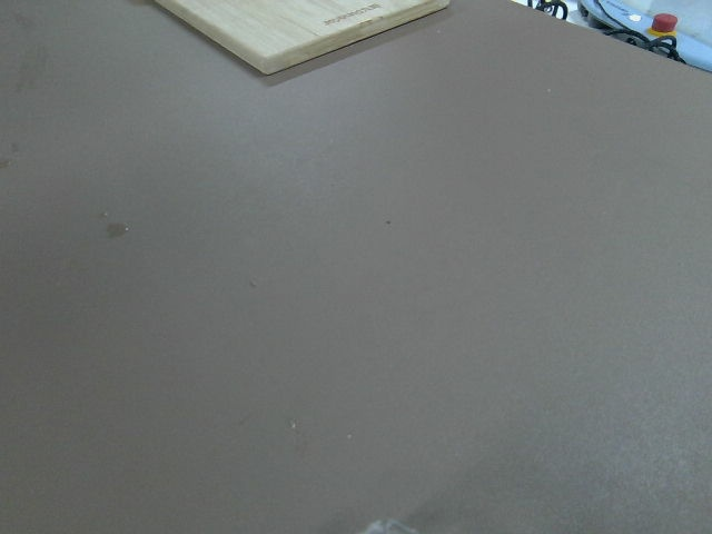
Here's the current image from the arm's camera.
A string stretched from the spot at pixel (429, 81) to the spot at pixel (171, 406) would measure 0.348 m.
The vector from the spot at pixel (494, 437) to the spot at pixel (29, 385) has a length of 0.228 m.
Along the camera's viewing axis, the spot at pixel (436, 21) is 0.544 m out.
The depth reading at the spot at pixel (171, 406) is 0.246 m.
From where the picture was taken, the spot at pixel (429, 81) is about 0.457 m away.
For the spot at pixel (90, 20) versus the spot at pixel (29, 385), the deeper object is the spot at pixel (90, 20).
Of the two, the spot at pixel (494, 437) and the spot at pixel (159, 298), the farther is the spot at pixel (159, 298).
